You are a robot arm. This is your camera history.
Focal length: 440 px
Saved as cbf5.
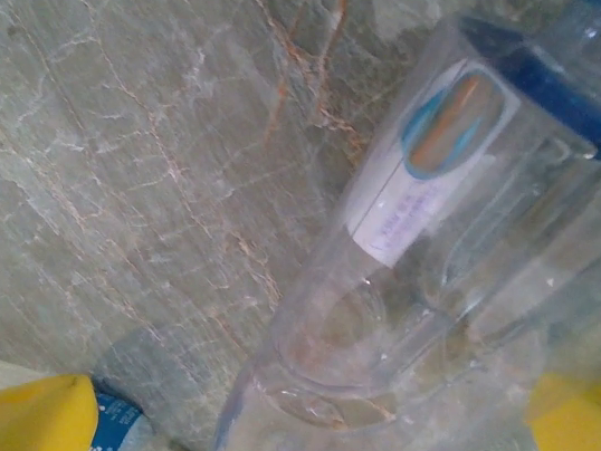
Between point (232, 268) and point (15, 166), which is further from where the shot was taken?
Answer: Point (15, 166).
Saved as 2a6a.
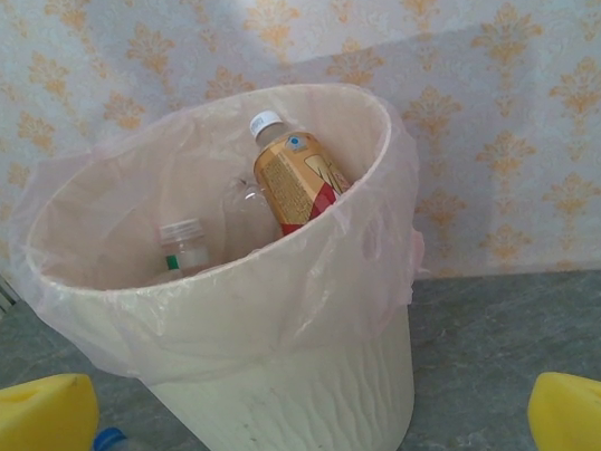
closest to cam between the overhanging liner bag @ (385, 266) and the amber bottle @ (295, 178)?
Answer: The overhanging liner bag.
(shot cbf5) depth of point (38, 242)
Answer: About 21.5 cm.
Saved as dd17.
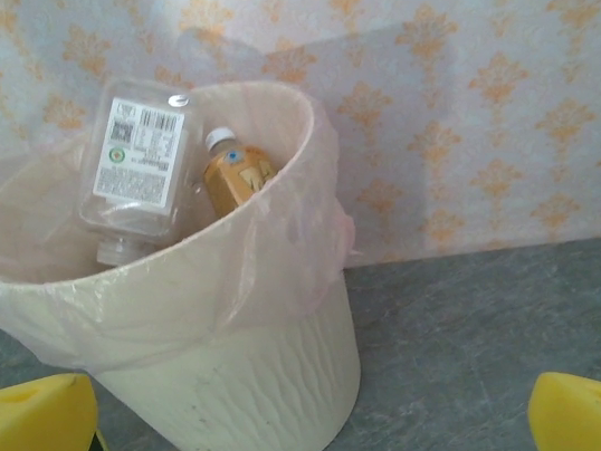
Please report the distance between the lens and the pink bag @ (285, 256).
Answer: About 26.0 cm.
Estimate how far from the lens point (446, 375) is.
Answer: About 44.9 cm.
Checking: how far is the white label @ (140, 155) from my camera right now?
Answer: About 37.6 cm.
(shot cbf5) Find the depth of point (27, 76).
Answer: About 15.7 cm.
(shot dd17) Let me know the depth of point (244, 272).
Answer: About 25.0 cm.
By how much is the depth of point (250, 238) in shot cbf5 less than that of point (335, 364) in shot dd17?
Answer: 23.6 cm.
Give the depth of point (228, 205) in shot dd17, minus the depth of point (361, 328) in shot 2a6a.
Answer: 11.6 cm.
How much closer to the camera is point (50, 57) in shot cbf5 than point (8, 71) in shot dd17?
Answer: 35.8 cm.
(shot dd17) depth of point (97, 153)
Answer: About 37.0 cm.
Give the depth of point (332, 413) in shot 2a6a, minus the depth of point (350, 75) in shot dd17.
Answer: -15.8 cm.
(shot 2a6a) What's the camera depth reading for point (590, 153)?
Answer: About 44.8 cm.
